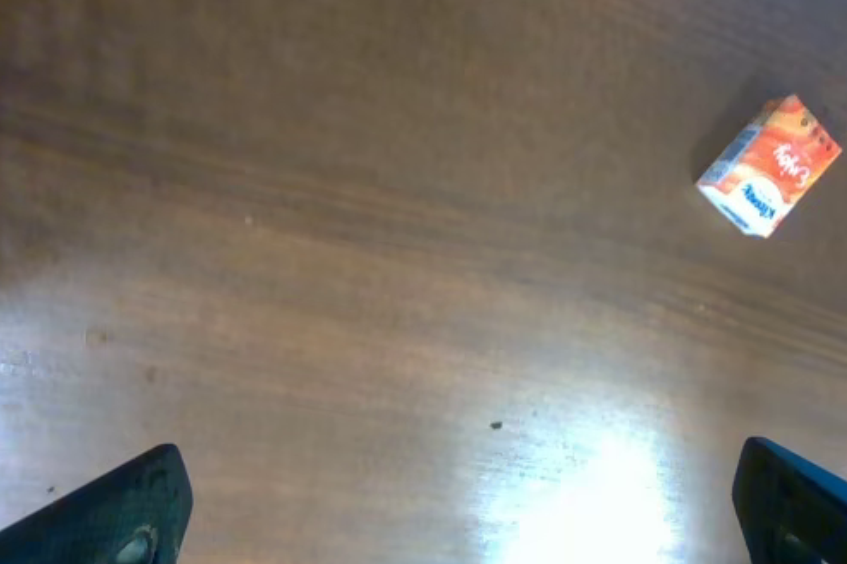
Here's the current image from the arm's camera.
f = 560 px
What is the separation between the fingertips and the small orange pack in inches? Digits only.
Answer: 13.3
